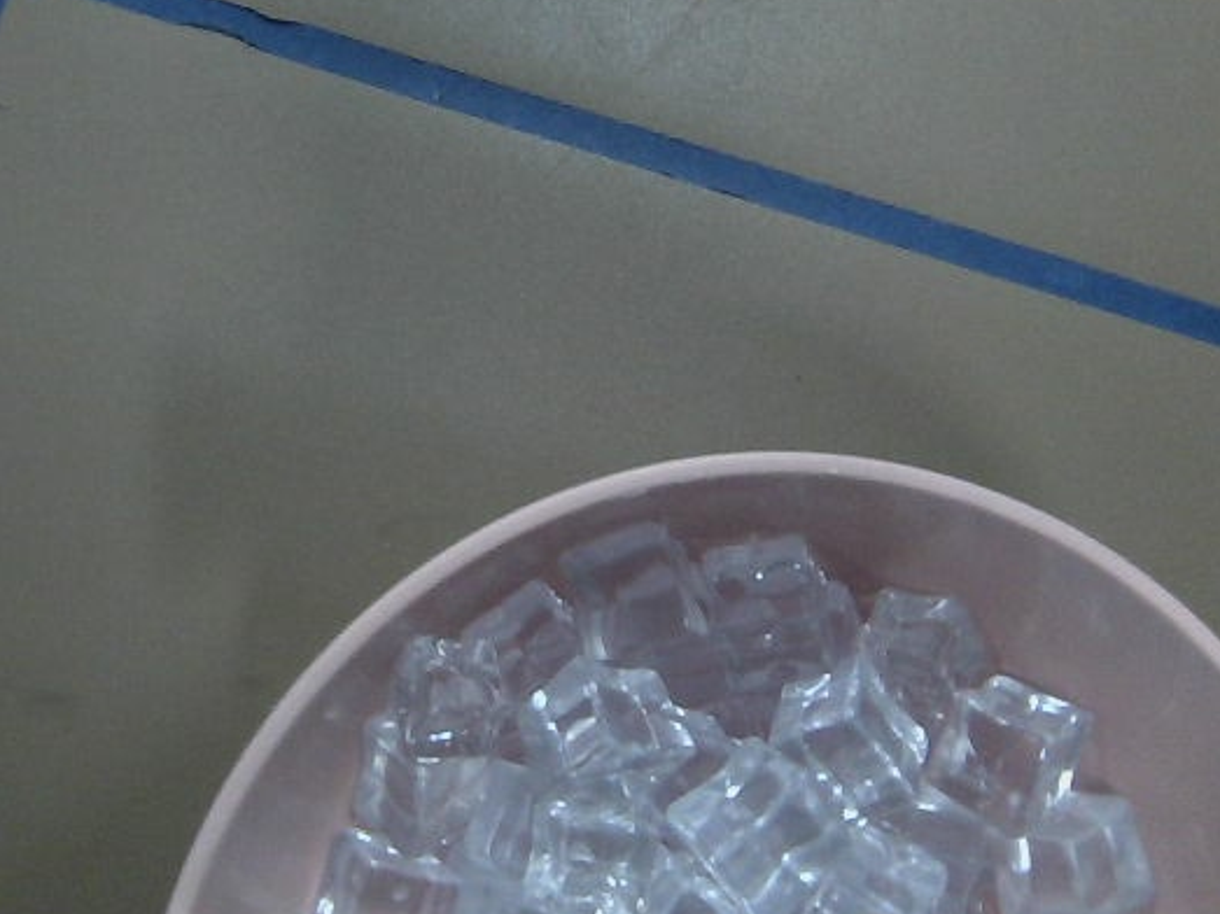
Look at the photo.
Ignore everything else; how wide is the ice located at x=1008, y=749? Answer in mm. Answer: 27 millimeters
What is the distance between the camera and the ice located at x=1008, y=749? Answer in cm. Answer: Roughly 21.5 centimeters.
